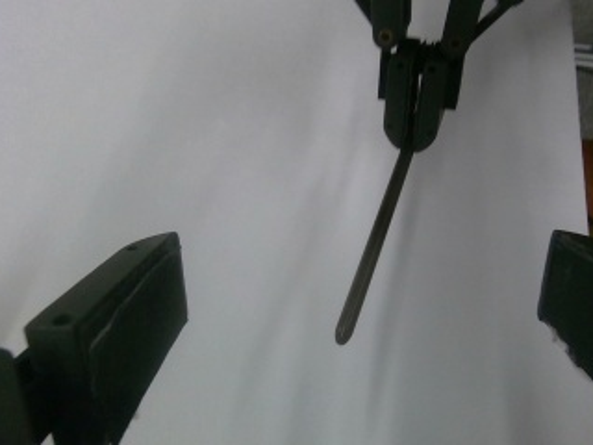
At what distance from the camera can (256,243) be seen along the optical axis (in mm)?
216

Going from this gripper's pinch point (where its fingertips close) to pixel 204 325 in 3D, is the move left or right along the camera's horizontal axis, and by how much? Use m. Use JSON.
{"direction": "left", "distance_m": 0.061}

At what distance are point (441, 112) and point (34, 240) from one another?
0.219 meters

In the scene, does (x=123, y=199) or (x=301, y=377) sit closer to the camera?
(x=301, y=377)

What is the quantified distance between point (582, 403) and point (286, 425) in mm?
133

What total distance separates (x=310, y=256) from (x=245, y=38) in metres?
0.172

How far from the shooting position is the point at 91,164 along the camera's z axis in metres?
0.246

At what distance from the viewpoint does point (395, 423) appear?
0.571 ft

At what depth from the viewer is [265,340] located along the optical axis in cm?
19.4

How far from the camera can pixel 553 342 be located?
0.183m

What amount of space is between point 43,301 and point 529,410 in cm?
23.9

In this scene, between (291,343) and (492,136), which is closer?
(291,343)

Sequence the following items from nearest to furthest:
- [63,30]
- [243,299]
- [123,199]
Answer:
[243,299]
[123,199]
[63,30]

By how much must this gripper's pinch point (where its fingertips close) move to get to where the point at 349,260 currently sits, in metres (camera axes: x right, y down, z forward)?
(0.011, 0.012, 0.096)

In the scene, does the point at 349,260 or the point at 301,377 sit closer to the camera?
the point at 301,377

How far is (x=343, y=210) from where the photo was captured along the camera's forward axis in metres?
0.222

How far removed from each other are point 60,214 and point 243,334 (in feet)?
0.417

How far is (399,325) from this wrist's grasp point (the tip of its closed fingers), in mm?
96

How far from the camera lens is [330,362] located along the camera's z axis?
187 mm

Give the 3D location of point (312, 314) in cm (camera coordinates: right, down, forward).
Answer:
(0.8, 4.5, 19.8)

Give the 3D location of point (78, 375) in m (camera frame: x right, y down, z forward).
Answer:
(-0.032, 0.023, 0.061)

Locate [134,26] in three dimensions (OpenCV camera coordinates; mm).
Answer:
(-117, -142, 297)

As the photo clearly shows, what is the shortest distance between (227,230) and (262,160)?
0.159 ft

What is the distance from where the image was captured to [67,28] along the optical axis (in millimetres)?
300

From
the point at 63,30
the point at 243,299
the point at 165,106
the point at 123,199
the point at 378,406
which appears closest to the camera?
the point at 378,406

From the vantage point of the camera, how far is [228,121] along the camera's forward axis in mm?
254

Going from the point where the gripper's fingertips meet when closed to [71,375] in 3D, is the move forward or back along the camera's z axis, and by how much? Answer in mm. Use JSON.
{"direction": "back", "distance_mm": 51}
